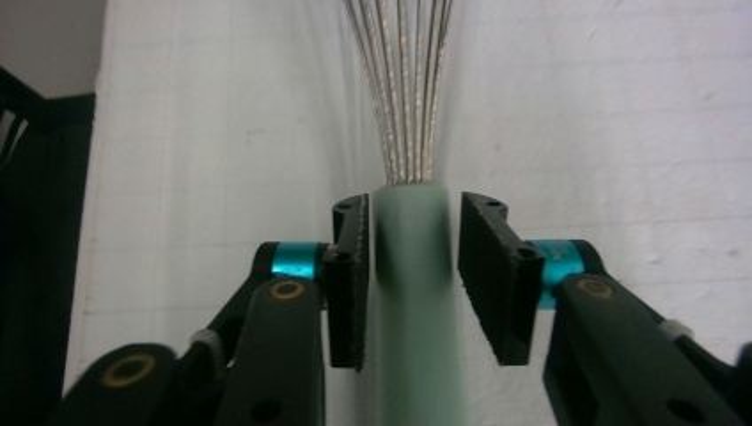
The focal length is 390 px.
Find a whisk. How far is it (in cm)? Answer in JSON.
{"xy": [424, 332], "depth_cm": 8.4}
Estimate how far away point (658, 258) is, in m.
0.125
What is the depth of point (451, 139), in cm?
13.6
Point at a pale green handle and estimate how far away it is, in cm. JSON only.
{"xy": [419, 377], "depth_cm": 8.3}
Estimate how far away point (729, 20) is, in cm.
14.3
